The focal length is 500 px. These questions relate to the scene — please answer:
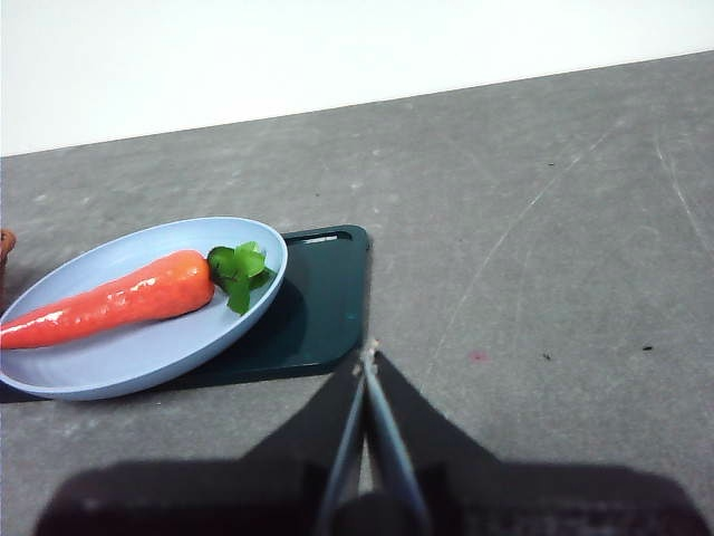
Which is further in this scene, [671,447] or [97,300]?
[97,300]

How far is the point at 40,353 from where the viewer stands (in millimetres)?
331

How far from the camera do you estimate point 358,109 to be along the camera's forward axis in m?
0.720

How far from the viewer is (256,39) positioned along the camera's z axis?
2.301 feet

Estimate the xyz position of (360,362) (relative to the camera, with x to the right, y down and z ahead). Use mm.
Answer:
(-1, 23, 120)

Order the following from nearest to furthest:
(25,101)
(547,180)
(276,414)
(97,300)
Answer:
(276,414) → (97,300) → (547,180) → (25,101)

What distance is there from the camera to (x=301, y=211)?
482 mm

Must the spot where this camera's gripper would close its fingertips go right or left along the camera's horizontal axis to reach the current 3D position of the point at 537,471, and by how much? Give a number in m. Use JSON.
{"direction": "right", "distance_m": 0.018}

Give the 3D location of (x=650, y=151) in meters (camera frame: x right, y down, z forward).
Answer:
(0.259, -0.105, 0.460)

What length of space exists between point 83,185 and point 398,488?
0.679 metres

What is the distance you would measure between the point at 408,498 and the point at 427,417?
0.017 metres

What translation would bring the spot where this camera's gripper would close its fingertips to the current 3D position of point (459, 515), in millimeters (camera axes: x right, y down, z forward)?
(9, -4, -70)

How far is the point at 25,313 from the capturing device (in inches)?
13.92

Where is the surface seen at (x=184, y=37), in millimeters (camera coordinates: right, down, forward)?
(-253, -320, 706)

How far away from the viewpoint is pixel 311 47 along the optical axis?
70.2 cm

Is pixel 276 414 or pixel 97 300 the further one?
pixel 97 300

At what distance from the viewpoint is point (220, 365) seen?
310mm

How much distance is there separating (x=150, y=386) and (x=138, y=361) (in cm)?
2.0

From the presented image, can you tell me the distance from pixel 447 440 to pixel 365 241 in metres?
0.320

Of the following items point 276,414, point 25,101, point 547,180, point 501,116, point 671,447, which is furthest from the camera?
point 25,101

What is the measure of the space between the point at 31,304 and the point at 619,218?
1.424ft

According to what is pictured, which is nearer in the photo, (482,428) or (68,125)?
(482,428)

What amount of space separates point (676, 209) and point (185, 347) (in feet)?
1.189

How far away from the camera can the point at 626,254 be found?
1.122 feet

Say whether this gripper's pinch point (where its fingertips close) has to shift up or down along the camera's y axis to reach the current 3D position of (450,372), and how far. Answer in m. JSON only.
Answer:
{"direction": "down", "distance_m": 0.030}

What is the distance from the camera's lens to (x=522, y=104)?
625 mm

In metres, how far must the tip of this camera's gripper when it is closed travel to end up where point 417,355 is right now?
0.179
